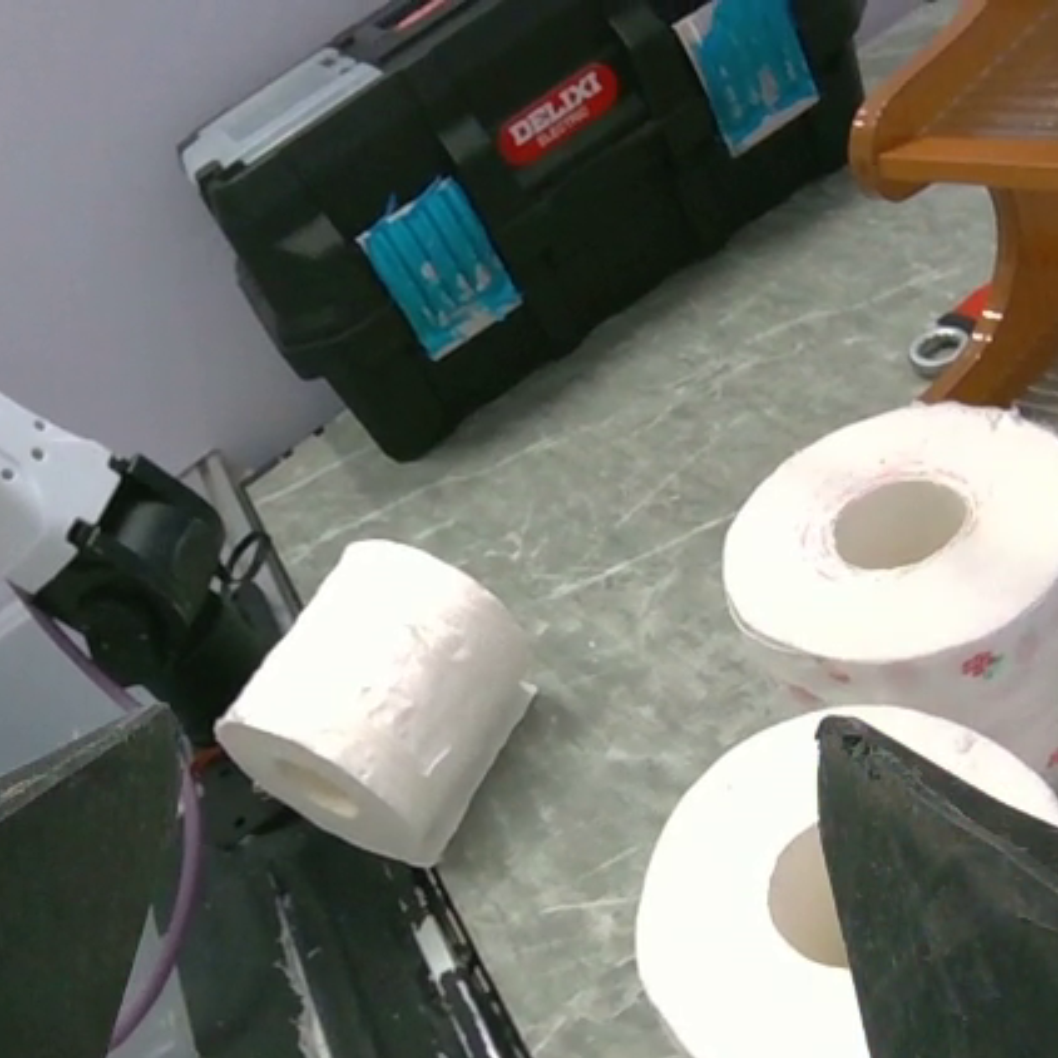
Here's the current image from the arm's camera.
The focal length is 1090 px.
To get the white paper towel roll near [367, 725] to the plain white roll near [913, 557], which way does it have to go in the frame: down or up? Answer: Up.
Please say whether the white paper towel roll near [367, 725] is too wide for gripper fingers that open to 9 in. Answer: No.
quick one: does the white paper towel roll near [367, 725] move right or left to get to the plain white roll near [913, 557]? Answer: Right.
